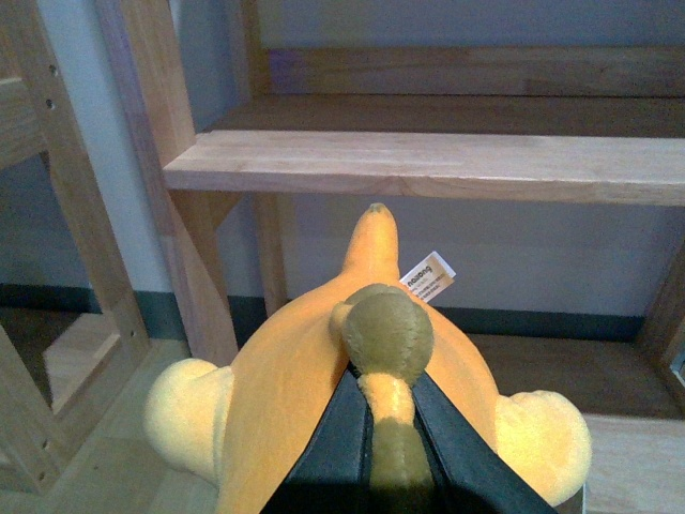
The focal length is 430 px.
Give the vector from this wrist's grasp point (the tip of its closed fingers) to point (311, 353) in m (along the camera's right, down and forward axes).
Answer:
(-0.015, 0.000, 0.004)

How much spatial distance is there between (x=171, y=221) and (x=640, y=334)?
2.484 ft

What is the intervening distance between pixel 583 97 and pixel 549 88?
4.1 cm

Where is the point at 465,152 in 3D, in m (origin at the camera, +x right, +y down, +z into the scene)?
(0.099, -0.088, 0.344)

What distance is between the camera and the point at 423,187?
0.304 metres

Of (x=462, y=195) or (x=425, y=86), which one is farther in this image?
(x=425, y=86)

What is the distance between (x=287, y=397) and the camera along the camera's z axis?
0.105m

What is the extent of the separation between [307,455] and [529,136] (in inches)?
15.36

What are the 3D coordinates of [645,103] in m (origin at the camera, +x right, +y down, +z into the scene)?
(0.346, -0.180, 0.480)

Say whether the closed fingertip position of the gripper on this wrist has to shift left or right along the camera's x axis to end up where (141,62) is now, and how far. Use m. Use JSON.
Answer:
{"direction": "left", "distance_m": 0.145}

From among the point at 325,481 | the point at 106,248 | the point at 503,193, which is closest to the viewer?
the point at 325,481

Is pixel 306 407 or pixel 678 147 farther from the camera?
pixel 678 147

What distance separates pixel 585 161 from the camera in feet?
1.069

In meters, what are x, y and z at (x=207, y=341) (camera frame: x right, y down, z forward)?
(-0.132, 0.078, 0.414)

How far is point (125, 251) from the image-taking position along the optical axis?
2.462 ft

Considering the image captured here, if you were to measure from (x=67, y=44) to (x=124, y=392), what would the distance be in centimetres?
54.4

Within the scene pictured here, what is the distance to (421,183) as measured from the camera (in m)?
0.302

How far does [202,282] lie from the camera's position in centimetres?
39.1

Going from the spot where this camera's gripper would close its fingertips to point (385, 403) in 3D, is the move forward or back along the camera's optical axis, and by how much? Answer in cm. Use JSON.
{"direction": "back", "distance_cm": 2.5}

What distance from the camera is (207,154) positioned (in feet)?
1.126

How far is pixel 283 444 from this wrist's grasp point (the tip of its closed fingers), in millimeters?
29

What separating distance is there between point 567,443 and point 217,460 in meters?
0.114

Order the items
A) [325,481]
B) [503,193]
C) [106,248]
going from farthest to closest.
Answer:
1. [106,248]
2. [503,193]
3. [325,481]

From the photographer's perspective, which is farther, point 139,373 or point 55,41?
point 139,373

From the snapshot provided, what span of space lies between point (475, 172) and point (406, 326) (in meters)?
0.252

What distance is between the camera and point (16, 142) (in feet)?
1.680

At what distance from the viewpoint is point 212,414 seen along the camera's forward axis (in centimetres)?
14.1
